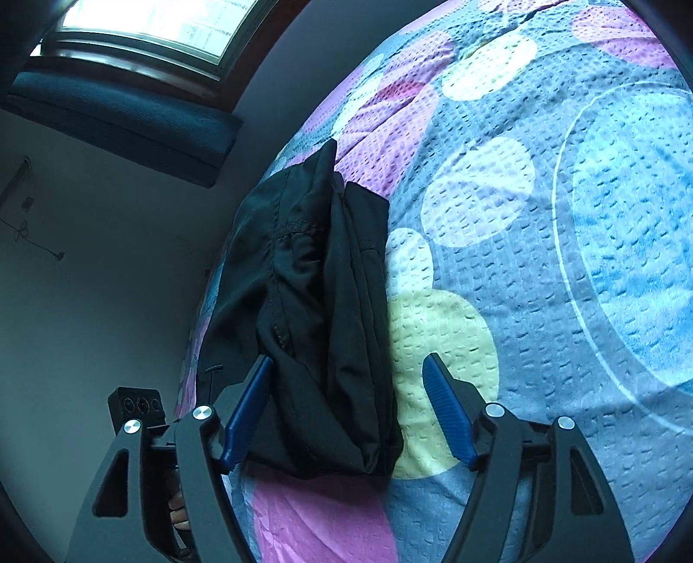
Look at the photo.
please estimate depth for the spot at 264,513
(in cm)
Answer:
About 16.6 centimeters
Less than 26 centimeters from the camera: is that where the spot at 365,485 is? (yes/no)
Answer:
Yes
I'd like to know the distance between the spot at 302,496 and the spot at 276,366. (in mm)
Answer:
About 111 millimeters
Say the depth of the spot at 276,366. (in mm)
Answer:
About 124 millimeters
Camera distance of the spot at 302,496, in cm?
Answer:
About 14.7 centimeters
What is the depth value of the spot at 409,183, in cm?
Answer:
About 18.1 centimeters
